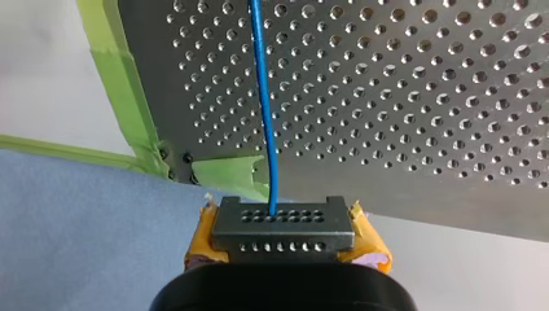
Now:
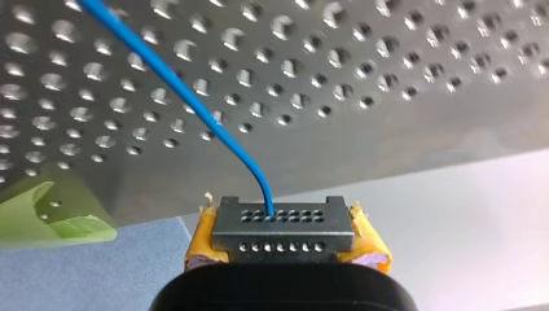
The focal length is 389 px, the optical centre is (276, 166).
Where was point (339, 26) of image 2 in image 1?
[465, 131]
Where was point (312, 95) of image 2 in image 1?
[435, 160]
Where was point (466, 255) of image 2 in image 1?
out of view
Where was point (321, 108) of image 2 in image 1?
[436, 169]
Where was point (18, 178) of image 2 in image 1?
[248, 148]
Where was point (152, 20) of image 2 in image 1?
[376, 99]
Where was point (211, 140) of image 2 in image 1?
[365, 165]
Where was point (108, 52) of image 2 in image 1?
[345, 105]
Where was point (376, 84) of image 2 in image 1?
[472, 167]
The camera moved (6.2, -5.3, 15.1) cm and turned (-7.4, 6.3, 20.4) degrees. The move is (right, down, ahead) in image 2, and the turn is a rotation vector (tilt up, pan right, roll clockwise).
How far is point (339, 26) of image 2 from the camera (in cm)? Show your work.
Match in image 1: (465, 131)
Lens distortion: small
Without the rotation = (465, 131) rotated by (7.4, -6.3, -20.4) degrees = (388, 27)
Parallax in x = 388 - 339 = 49 px
Pixels from centre = 388 - 276 = 112 px
Depth = (focal length * move right - pixels from centre * move ahead) / parallax = (389 * 6.2 - 112 * 15.1) / 49 = (2411.8 - 1691.2) / 49 = 720.6 / 49 = 14.7 cm
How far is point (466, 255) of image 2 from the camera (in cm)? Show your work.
Match in image 1: out of view, so can't triangulate
Depth: about 34.9 cm
